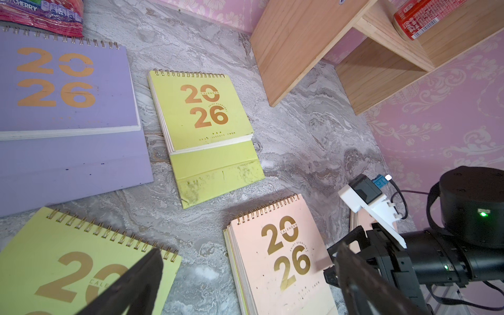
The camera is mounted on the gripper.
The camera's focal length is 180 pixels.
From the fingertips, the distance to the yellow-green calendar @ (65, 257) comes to 20 cm.
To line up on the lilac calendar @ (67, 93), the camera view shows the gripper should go up.
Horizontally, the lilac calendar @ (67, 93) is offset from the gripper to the left.
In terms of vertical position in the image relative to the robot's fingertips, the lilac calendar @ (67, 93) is further up.
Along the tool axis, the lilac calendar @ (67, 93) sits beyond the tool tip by 17 cm.
